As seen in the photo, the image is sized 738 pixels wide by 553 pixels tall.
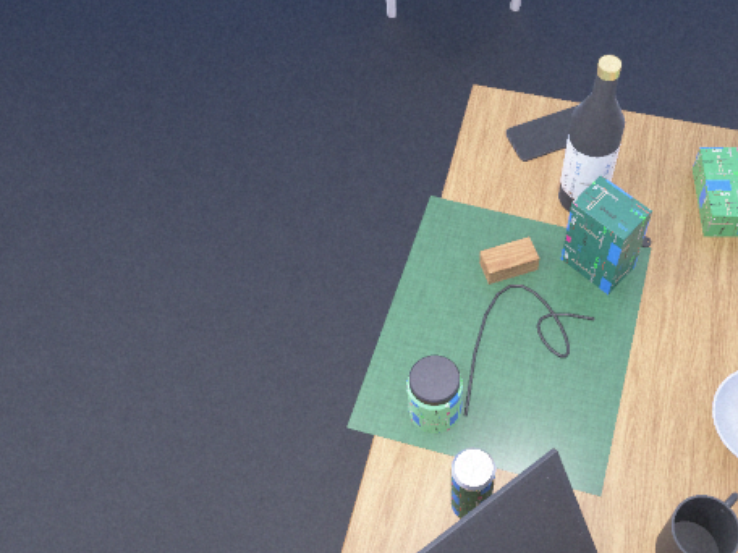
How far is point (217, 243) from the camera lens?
254.3cm

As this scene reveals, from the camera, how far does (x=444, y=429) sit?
129.2 cm

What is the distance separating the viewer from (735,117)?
2647 millimetres

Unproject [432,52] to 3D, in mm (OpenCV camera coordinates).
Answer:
(189, -667, 2841)

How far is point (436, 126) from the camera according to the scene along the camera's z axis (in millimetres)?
2696

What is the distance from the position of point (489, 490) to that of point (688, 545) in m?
0.277

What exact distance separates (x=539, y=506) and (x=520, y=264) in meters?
0.412

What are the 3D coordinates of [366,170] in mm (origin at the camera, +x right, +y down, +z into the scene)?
(-6, -290, 2633)

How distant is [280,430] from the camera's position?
2266 mm

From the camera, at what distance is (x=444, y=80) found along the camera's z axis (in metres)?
2.783

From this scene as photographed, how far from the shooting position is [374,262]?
2.481m

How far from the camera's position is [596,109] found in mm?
1284

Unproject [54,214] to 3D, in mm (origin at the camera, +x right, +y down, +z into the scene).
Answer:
(-825, -166, 2624)

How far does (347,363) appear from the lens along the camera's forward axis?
234.2 cm
